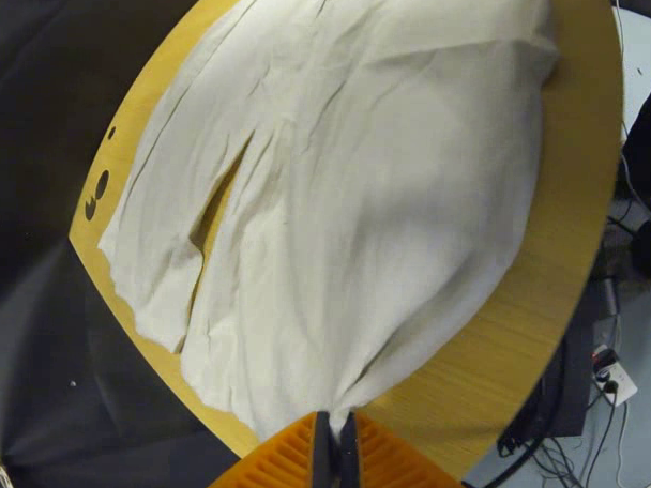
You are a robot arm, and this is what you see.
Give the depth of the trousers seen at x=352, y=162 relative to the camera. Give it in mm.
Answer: Its depth is about 165 millimetres.
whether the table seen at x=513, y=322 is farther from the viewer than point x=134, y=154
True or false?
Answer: false
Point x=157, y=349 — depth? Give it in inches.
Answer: Somewhere near 11.4 inches.
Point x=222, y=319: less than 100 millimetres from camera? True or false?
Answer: false
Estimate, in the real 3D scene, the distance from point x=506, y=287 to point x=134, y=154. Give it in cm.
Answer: I get 49.9 centimetres.
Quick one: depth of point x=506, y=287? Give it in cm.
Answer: I'd say 13.5 centimetres.
